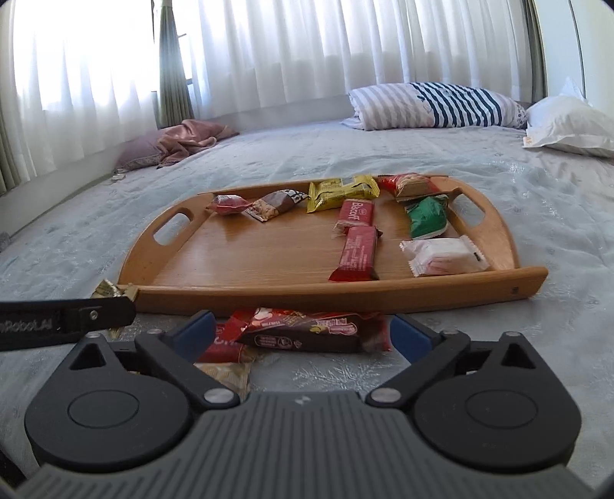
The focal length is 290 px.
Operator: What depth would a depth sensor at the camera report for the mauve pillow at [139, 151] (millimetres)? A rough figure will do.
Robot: 1123mm.
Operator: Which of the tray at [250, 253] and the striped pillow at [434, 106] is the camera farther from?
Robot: The striped pillow.
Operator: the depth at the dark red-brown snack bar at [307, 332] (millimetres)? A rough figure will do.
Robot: 157mm.
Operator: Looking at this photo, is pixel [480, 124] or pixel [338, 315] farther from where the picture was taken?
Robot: Pixel [480, 124].
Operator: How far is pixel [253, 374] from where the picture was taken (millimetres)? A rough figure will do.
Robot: 152mm.
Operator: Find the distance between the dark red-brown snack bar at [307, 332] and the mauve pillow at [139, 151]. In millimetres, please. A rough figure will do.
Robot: 1328mm.
